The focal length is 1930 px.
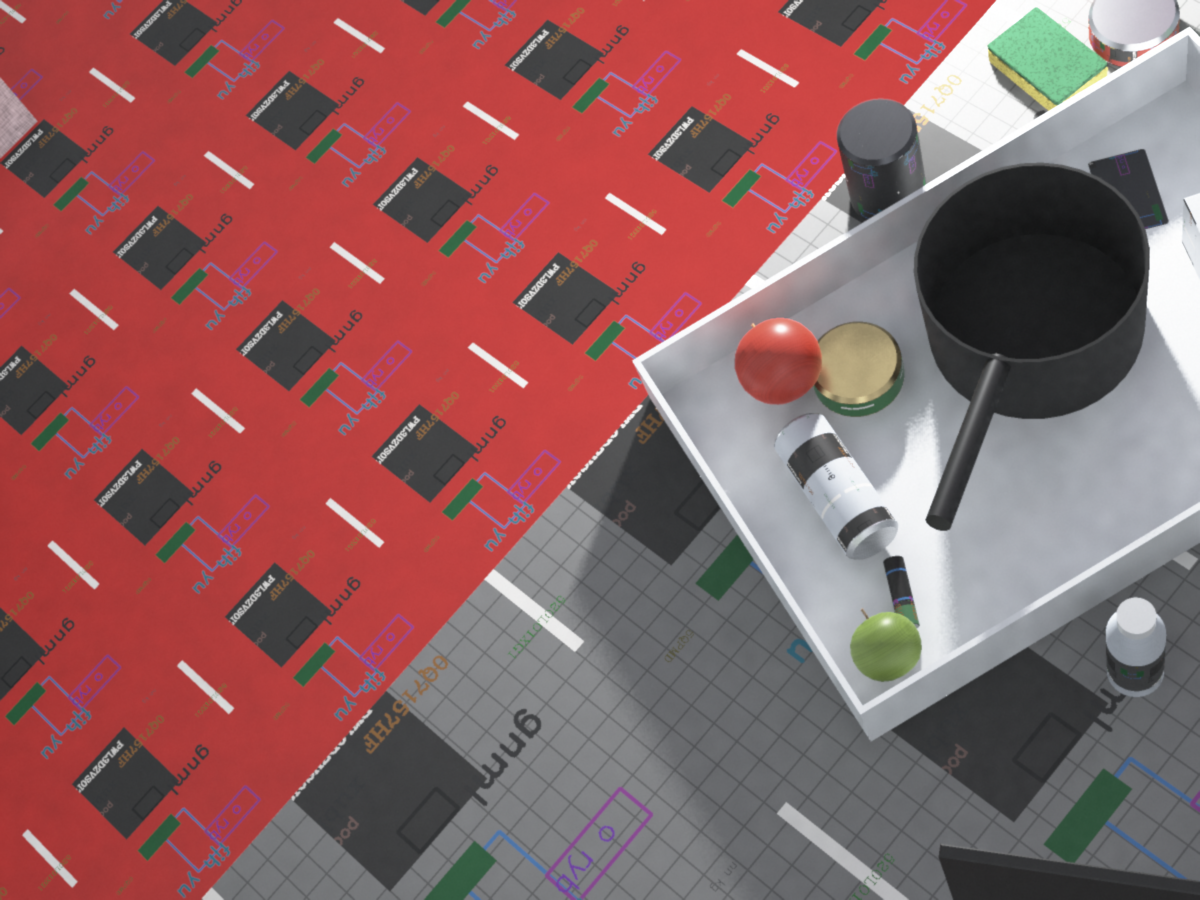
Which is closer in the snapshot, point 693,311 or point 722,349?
point 722,349

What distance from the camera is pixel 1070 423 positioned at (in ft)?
5.627

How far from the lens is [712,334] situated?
5.861ft

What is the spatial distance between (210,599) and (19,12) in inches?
51.04

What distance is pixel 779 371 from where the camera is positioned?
67.06 inches

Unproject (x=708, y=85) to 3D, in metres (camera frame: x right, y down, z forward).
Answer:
(0.174, -0.585, 3.089)

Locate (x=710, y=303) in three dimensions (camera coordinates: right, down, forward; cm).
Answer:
(16.7, -22.2, 291.4)

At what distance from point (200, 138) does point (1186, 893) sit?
2556 mm

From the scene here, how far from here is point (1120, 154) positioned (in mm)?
1819

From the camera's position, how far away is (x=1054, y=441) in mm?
1711

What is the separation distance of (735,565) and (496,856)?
0.333 m

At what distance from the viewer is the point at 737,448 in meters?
1.783

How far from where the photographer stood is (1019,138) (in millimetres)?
1776

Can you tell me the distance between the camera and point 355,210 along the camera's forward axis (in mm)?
3150

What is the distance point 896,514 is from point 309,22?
6.481 ft

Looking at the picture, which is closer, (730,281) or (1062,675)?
(1062,675)
